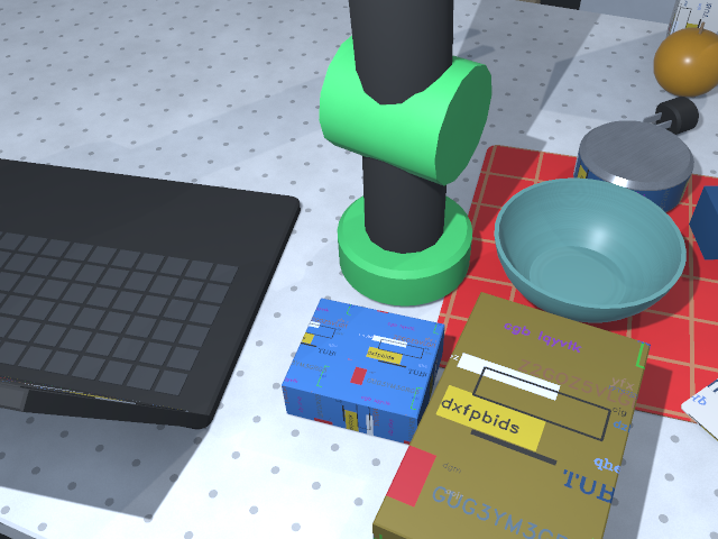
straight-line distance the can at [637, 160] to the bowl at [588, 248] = 83 millimeters
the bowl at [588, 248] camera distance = 536 millimeters
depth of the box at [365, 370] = 436 millimeters
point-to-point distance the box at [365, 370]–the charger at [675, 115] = 369 millimeters
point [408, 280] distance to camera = 487 millimeters
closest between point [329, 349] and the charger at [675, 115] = point [329, 349]
